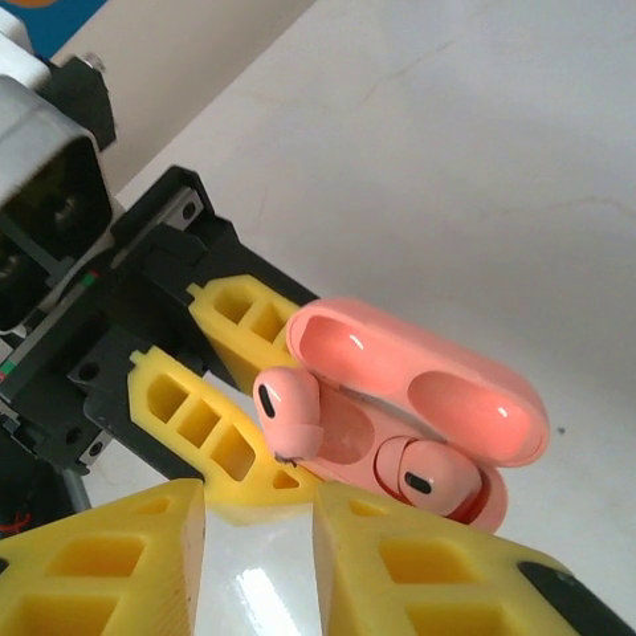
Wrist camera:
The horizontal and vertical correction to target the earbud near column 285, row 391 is 6 millimeters to the right and 5 millimeters up.
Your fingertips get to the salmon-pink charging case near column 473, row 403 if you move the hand 45 millimeters to the right, 8 millimeters up and 21 millimeters forward.
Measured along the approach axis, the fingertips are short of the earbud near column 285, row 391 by 29 millimeters.
